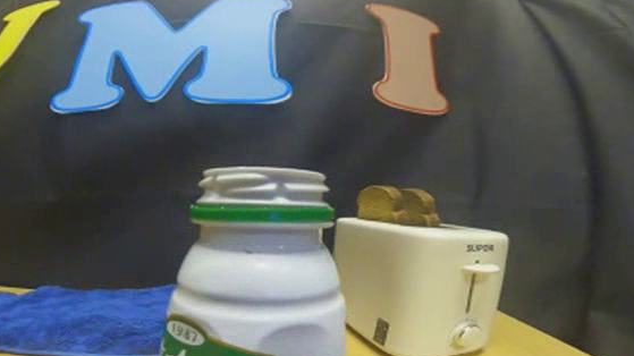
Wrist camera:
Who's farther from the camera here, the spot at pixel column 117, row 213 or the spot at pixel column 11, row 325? The more distant is the spot at pixel column 117, row 213.
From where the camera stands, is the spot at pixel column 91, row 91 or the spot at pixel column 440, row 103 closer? the spot at pixel column 91, row 91
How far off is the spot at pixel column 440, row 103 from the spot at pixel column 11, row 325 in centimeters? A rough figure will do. Best guess: 69 cm.
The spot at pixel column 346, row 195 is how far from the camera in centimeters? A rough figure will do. Its depth is about 50 cm.
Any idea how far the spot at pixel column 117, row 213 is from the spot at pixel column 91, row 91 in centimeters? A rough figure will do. Just about 22 cm.
